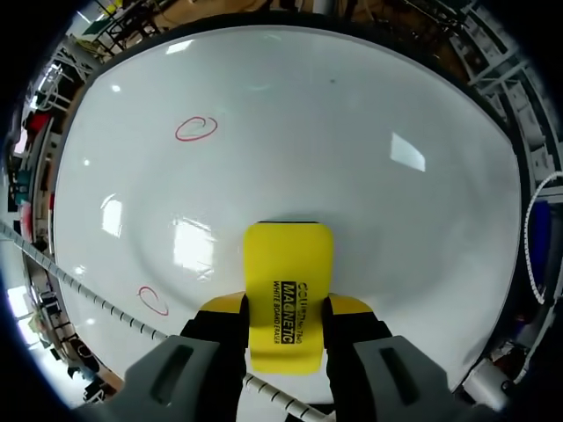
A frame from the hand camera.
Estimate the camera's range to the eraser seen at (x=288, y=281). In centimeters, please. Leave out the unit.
9.1

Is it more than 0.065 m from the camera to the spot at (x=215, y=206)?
Yes.

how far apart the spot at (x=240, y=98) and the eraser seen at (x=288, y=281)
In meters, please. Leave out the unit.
0.139

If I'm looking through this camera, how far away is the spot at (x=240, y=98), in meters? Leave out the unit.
0.126

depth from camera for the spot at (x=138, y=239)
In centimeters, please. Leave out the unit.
12.7

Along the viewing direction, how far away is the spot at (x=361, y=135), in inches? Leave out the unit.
4.9

